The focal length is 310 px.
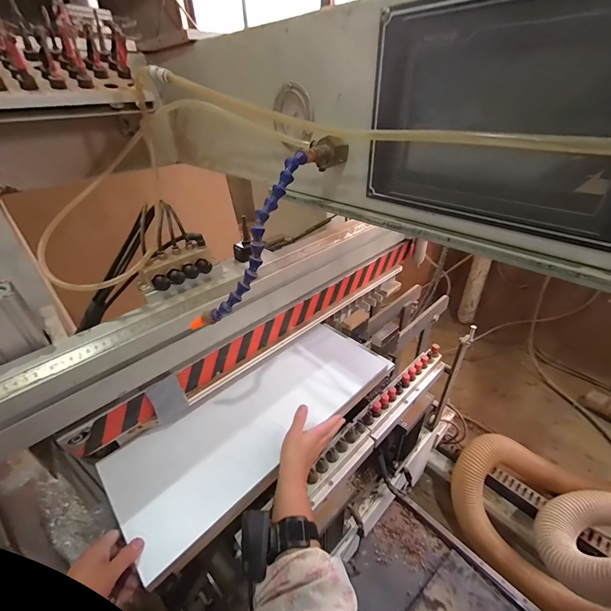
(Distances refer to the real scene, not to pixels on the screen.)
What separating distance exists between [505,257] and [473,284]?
1.945 meters

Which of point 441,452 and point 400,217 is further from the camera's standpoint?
point 441,452

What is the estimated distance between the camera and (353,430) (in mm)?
713

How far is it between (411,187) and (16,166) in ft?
2.156

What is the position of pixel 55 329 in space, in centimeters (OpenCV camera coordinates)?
(-38.4, 3.6, 47.3)

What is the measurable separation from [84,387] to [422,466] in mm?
1239

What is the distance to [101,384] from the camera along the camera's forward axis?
44.5cm

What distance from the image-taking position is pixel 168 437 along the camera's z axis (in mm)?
544

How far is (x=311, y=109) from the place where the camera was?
38.5cm

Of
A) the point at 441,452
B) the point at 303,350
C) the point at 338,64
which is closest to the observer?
the point at 338,64

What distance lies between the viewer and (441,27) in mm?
253

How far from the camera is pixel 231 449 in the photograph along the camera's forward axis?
1.724ft

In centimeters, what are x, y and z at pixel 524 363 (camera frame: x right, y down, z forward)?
(138.1, 36.2, 194.5)

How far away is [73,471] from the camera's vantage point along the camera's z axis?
74.7 centimetres

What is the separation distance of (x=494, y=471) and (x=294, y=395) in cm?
115.0

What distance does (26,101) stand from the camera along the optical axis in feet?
1.371

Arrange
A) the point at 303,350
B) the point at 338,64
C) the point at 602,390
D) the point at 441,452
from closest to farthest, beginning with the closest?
the point at 338,64 < the point at 303,350 < the point at 441,452 < the point at 602,390

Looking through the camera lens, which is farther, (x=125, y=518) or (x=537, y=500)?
(x=537, y=500)

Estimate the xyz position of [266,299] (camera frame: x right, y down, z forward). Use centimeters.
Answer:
(-7.7, -1.1, 61.4)

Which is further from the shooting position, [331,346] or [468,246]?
[331,346]

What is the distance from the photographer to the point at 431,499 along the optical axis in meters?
1.309

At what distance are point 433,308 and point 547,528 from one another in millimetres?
824

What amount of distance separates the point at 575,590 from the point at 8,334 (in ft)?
4.636
